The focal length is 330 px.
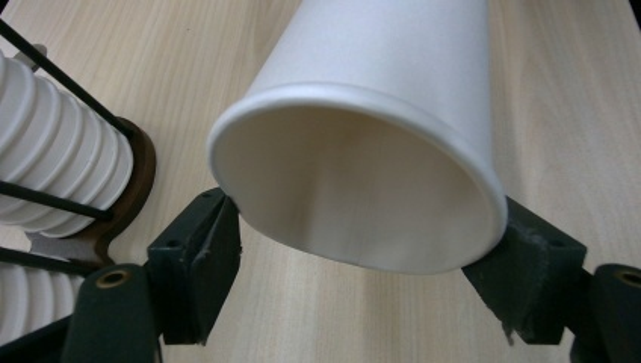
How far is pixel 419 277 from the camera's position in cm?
17.3

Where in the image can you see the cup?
[363,152]

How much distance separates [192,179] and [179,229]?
0.553 ft

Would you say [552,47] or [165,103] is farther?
[165,103]

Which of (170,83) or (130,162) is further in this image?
(170,83)

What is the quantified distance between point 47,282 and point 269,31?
0.225 metres

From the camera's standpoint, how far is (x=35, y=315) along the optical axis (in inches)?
6.25

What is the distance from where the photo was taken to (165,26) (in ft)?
0.976

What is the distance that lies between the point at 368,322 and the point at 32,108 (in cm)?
20.4

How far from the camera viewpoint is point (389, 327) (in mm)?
167

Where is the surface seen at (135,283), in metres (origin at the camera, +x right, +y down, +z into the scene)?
(-0.035, 0.019, 0.062)

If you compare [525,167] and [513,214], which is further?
[525,167]

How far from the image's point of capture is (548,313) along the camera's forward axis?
62mm

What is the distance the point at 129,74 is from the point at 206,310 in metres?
0.281

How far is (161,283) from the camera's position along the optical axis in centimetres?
6.5

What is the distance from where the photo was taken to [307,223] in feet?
0.318

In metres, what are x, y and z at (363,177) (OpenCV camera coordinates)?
(0.013, -0.001, 0.097)

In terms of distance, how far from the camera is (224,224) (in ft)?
0.272
